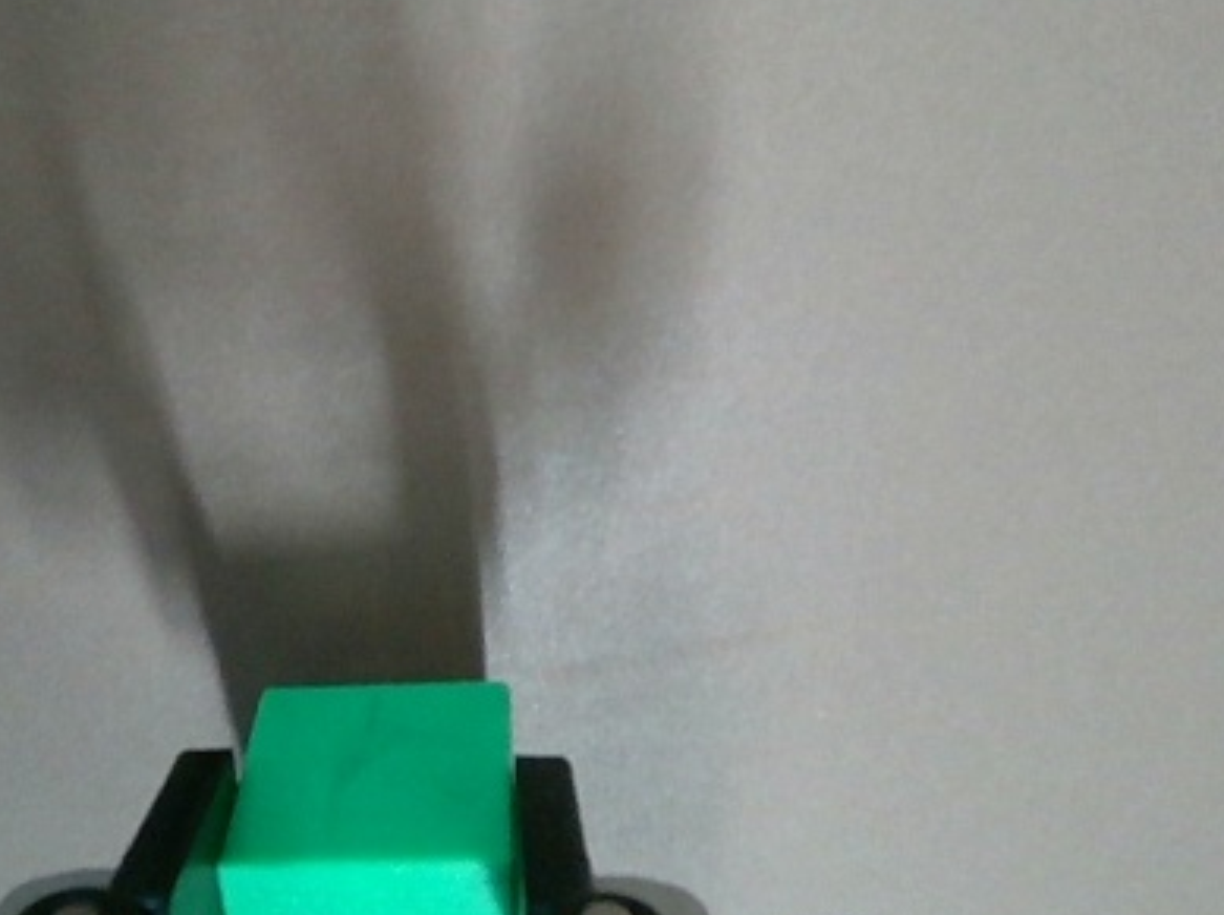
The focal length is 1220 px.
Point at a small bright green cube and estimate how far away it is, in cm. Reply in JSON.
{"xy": [366, 875], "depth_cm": 13.4}
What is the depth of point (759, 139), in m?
0.158
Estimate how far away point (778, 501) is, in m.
0.181
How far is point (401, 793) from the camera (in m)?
0.143
